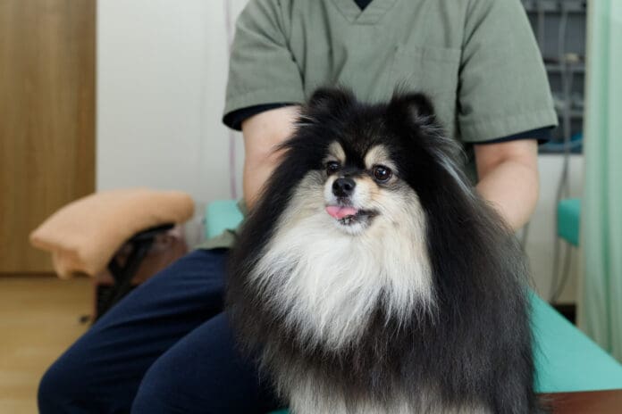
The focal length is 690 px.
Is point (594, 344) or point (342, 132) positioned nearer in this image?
point (342, 132)

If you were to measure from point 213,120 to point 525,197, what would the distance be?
6.70 ft

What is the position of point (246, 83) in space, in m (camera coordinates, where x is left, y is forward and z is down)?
(0.14, 1.54, -0.28)

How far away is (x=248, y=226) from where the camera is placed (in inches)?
45.3

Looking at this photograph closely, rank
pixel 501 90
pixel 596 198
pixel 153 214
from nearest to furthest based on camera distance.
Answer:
1. pixel 501 90
2. pixel 596 198
3. pixel 153 214

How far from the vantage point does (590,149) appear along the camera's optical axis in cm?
187

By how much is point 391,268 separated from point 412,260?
0.03m

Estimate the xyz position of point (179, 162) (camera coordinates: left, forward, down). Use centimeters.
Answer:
(62, 323, -21)

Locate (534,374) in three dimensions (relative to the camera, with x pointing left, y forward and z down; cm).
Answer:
(-37, 115, 28)

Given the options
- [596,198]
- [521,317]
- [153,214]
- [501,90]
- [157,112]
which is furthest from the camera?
[157,112]

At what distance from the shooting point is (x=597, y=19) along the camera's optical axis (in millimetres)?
1820

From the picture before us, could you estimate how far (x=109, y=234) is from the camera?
2.56m

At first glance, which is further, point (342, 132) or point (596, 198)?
point (596, 198)

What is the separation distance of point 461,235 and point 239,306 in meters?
0.37

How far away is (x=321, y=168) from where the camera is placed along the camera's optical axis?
1.10m

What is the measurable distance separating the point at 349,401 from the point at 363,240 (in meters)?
0.24

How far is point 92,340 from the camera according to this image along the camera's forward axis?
4.98ft

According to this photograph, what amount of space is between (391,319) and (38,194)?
303 centimetres

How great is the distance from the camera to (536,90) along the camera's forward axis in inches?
56.7

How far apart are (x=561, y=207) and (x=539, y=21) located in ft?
2.70

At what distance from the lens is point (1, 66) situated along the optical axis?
11.4 feet

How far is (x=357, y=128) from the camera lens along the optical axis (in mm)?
1052

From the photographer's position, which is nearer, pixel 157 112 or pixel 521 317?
pixel 521 317
